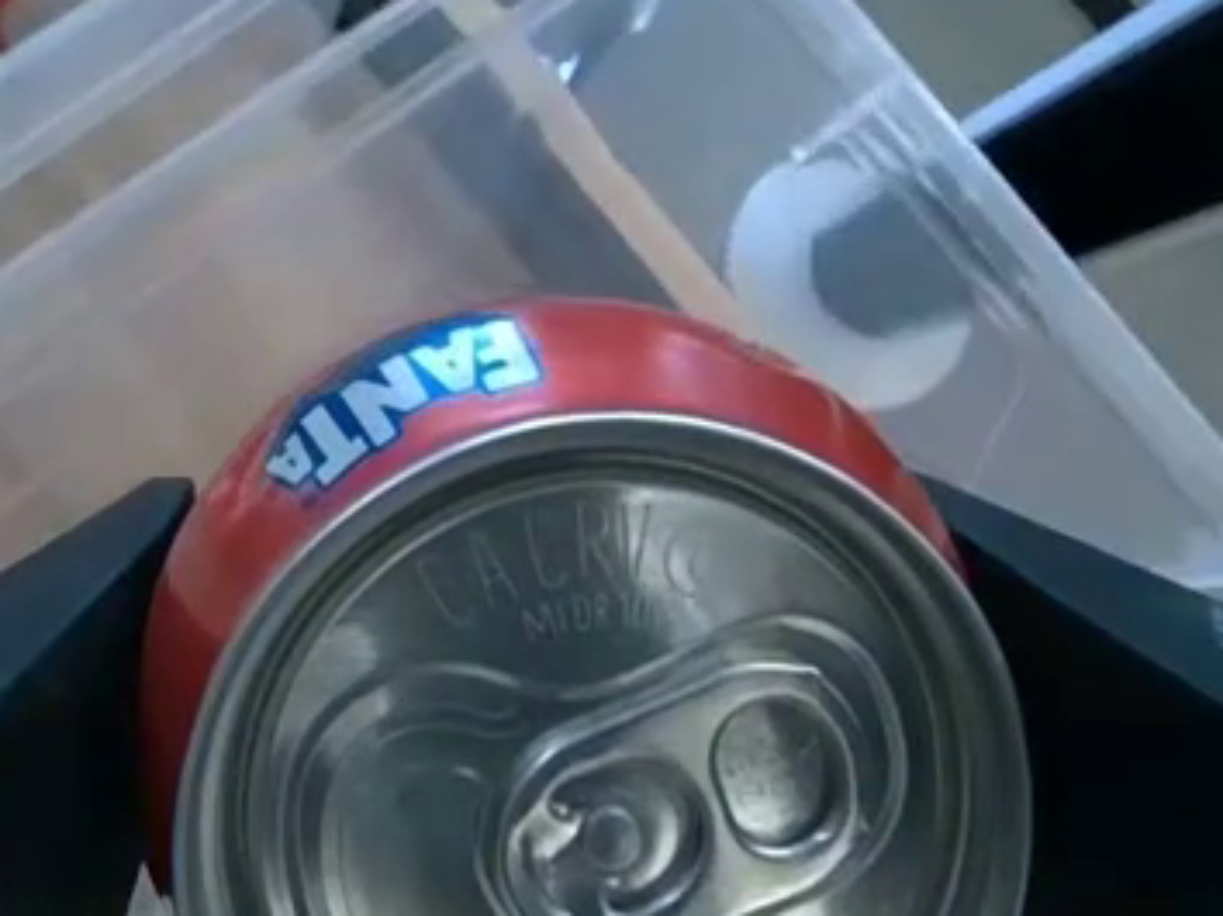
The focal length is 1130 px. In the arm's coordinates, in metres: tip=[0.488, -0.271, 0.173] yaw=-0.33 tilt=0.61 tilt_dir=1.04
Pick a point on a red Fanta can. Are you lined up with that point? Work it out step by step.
Red Fanta can: at (561, 665)
Where the gripper would land if it went straight down: (559, 542)
Error right in the image ~ -0.007 m
Error up in the image ~ -0.010 m
Image right, in the arm's axes = (cos(yaw), sin(yaw)) = (cos(-0.33), sin(-0.33)) = (0.946, -0.324)
Image up, in the arm's axes = (-sin(yaw), cos(yaw)) = (0.324, 0.946)
Move = error right * image right + error up * image up = -0.007 * (0.946, -0.324) + (-0.010) * (0.324, 0.946) = (-0.010, -0.007) m
New position = tip + move = (0.488, -0.271) + (-0.010, -0.007) = (0.478, -0.278) m
Length of the move = sqrt((-0.010)**2 + (-0.007)**2) = 0.012 m
Lined up (within 0.02 m)? 0.012 < 0.02, so yes
